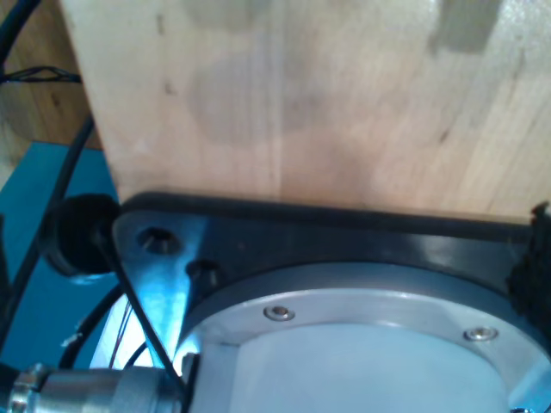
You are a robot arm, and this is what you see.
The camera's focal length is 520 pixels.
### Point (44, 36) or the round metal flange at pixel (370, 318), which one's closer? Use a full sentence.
Comparing the round metal flange at pixel (370, 318) with point (44, 36), the nearer to the camera is the round metal flange at pixel (370, 318).

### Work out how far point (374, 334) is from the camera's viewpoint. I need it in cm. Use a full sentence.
Point (374, 334) has a depth from the camera of 13.6 centimeters.

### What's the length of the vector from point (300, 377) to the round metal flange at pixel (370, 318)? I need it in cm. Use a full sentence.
A string stretched from point (300, 377) to the round metal flange at pixel (370, 318) would measure 2.4 centimeters.

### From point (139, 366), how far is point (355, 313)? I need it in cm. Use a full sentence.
As the crow flies, point (139, 366) to point (355, 313) is 6.9 centimeters.

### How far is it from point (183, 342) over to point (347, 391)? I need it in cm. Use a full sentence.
Point (347, 391) lies at a distance from point (183, 342) of about 5.5 centimeters.

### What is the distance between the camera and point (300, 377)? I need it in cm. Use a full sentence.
The camera is separated from point (300, 377) by 13.1 centimeters.

